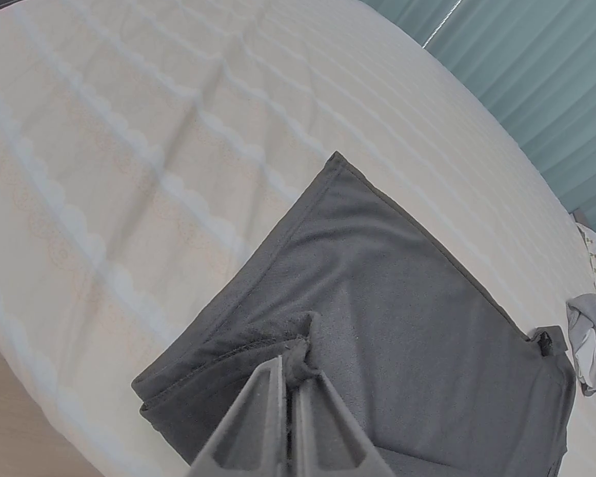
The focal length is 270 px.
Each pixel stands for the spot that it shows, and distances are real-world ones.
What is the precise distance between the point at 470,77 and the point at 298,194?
153.7cm

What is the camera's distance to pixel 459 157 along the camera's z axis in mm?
467

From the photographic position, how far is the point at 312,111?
31.1 cm

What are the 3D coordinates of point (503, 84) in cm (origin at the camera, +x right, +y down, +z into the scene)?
(109.3, -79.4, 106.5)

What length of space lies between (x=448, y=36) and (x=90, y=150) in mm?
1654

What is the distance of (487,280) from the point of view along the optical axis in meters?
0.325

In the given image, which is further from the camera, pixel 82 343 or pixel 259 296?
pixel 259 296

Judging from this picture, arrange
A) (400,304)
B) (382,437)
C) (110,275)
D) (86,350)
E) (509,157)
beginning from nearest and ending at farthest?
1. (86,350)
2. (110,275)
3. (382,437)
4. (400,304)
5. (509,157)

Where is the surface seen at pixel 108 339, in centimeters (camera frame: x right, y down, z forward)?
(-11.1, 6.1, 13.1)

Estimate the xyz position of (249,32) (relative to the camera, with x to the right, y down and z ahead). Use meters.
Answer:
(-0.074, -0.324, 0.349)

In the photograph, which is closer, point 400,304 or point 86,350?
point 86,350

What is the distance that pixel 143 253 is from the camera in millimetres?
161

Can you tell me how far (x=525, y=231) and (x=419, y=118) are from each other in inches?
13.79

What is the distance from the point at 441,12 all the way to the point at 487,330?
5.148 ft

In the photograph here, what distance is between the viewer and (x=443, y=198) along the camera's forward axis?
36.0 cm

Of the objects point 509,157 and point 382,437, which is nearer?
point 382,437

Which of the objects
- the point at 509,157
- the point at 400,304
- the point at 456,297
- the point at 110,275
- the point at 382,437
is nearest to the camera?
the point at 110,275

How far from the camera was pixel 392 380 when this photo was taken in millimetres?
193

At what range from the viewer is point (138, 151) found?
0.187 meters

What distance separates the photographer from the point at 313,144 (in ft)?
0.926

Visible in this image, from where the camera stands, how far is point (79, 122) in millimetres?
172

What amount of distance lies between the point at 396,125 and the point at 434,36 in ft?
4.213

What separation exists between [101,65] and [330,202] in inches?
11.04
